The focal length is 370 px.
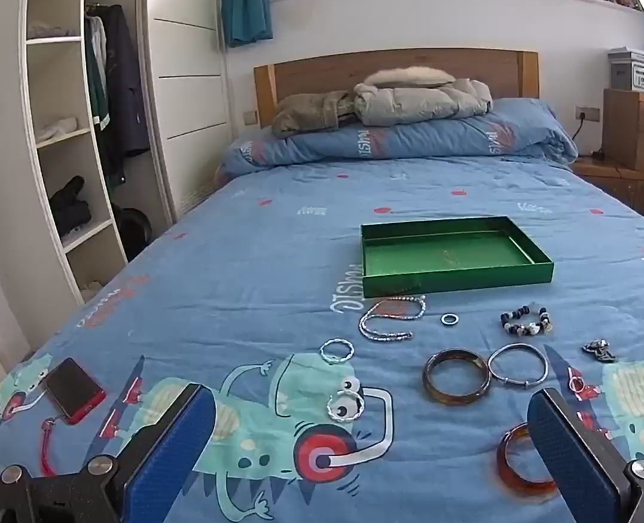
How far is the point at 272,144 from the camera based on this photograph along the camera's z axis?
5.139 feet

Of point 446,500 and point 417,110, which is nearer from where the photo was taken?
point 446,500

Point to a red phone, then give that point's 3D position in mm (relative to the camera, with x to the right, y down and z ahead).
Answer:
(73, 390), at (-392, 187, 448)

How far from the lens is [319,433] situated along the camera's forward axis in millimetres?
344

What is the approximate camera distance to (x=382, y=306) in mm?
511

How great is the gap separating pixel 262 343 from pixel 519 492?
0.36 m

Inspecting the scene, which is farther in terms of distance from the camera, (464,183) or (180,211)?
(180,211)

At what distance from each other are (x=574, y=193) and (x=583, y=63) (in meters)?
1.32

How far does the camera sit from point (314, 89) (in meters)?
1.89

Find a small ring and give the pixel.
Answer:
(449, 318)

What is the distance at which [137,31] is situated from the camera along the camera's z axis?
126.9 centimetres

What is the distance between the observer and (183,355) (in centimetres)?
48.7

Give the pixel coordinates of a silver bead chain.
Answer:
(390, 318)

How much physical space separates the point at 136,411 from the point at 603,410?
1.790ft

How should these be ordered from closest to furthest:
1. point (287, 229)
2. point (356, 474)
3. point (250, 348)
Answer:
point (356, 474), point (250, 348), point (287, 229)

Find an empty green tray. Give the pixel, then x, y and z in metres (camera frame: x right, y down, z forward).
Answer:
(455, 281), at (0.195, 0.028, 0.512)

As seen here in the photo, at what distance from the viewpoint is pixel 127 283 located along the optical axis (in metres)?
0.76

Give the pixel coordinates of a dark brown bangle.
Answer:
(455, 376)

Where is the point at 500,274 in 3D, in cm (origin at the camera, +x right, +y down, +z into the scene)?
(26.2, 1.8, 50.0)

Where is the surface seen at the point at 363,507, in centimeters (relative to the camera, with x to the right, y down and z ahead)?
(2.9, 20.9, 26.2)

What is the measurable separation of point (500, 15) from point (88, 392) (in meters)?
2.28

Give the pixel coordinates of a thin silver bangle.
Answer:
(518, 366)

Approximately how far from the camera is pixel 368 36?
1.75 meters
